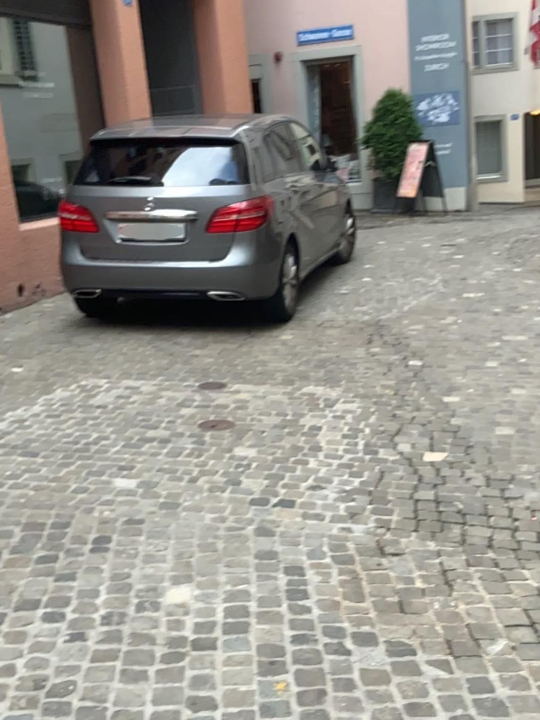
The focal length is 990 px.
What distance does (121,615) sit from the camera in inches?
128

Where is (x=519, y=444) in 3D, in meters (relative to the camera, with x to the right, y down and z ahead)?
(1.22, 0.42, 4.82)

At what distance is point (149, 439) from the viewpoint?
4994 mm

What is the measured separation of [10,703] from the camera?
2.76 metres

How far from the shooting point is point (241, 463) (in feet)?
15.3

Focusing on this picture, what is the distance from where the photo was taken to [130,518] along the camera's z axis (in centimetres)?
405

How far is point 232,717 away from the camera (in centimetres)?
268

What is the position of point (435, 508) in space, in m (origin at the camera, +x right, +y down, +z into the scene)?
(0.70, 0.63, 4.13)

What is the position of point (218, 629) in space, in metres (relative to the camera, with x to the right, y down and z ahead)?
(-0.17, 0.87, 3.16)

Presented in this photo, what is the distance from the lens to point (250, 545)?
12.4 feet

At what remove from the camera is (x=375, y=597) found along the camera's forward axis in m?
3.38

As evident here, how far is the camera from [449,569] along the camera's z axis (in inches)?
142
